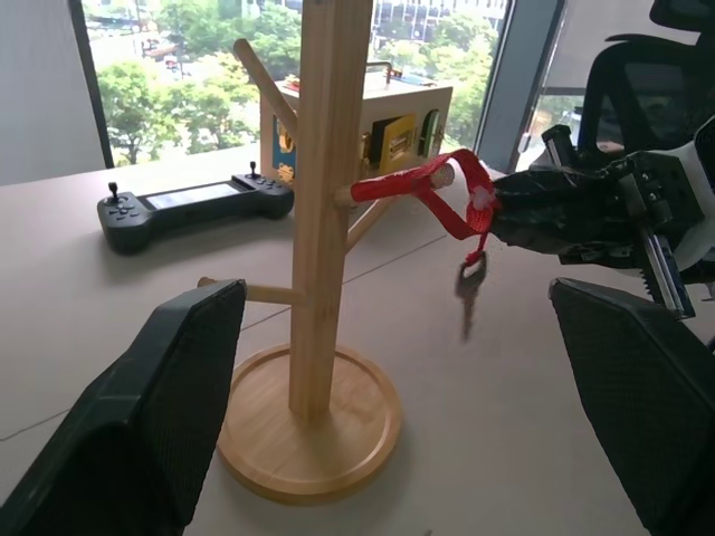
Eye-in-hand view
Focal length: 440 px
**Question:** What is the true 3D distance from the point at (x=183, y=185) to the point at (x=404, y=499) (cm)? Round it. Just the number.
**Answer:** 48

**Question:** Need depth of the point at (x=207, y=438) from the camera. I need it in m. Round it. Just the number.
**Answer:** 0.08

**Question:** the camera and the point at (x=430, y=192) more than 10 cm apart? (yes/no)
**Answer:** yes

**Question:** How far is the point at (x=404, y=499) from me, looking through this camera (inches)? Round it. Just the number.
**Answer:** 10

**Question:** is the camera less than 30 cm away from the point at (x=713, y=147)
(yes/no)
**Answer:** yes

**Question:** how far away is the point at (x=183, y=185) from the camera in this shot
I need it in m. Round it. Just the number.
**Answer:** 0.58

